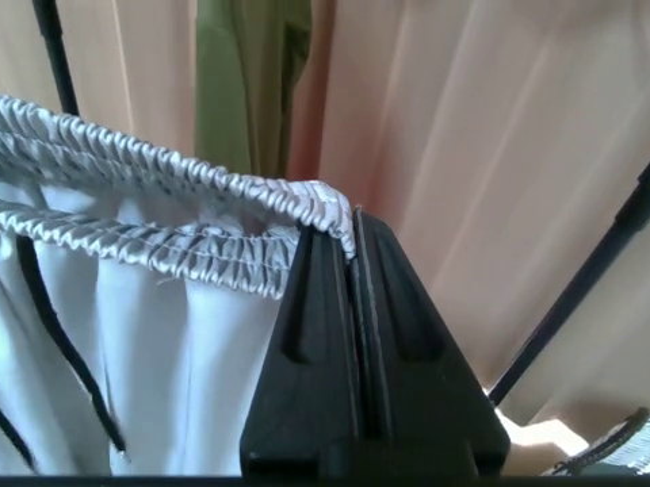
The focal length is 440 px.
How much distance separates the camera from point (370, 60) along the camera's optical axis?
64.0 cm

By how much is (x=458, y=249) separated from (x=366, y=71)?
375 mm

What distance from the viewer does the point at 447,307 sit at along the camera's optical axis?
3.099 feet

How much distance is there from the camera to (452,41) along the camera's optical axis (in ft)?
1.965

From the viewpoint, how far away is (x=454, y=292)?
2.995 ft

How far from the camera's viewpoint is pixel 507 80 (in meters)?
0.612

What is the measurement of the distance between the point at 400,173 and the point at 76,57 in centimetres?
62.2

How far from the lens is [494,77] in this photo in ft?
2.015

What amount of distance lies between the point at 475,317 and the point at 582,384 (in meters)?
0.237

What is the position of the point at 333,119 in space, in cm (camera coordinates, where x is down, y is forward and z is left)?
(-20.1, 71.8, -1.4)

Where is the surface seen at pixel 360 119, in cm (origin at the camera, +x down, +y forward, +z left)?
(-19.8, 70.6, -5.7)

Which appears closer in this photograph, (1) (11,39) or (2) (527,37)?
(2) (527,37)

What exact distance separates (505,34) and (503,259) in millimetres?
398

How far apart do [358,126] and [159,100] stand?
0.355 meters

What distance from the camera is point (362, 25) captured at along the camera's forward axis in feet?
2.000

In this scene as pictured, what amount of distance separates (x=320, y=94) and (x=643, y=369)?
0.649m

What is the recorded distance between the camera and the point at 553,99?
61.3 cm

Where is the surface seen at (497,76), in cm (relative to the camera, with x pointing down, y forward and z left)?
(-23.1, 61.2, -23.8)

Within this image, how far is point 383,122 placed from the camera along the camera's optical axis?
2.297 ft
